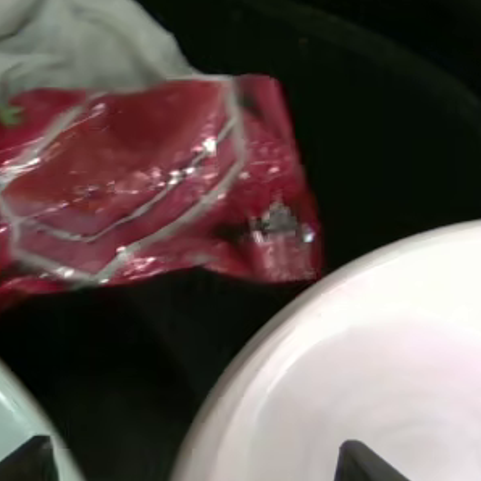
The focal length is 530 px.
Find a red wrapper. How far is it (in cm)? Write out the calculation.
Location: (54, 192)
Opposite edges: (4, 104), (30, 292)
Size in pixels = sqrt((30 - 4)**2 + (292 - 104)**2) = 190 px
Real size ~ 4.2 cm
Distance = focal length * real size / size in pixels = 530 * 4.2 / 190 = 11.7 cm
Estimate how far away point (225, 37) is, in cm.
13.4
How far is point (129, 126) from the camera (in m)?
0.108
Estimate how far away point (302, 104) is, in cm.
13.3
